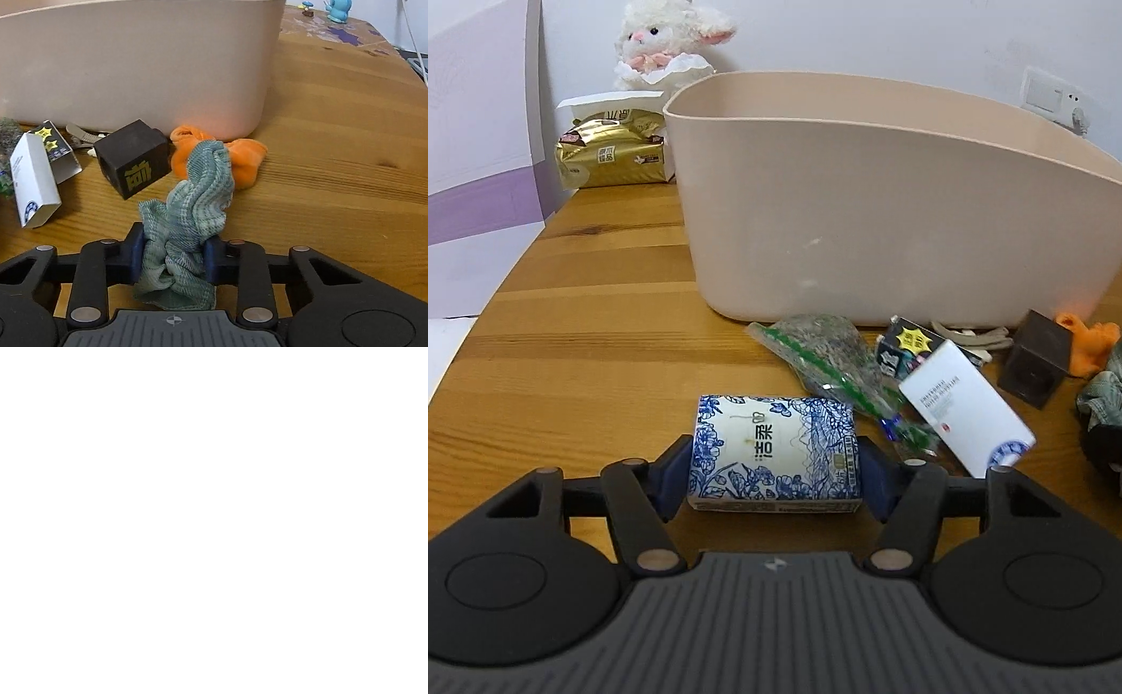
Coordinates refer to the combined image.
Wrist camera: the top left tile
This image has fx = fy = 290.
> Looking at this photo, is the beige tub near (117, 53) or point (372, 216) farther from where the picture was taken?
point (372, 216)
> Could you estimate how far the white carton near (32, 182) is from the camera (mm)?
152 millimeters
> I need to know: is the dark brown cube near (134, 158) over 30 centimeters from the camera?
no
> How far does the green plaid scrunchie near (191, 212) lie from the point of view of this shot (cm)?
11 centimeters
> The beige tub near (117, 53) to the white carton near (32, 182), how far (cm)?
10 centimeters
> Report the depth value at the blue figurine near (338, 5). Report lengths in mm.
463 millimeters
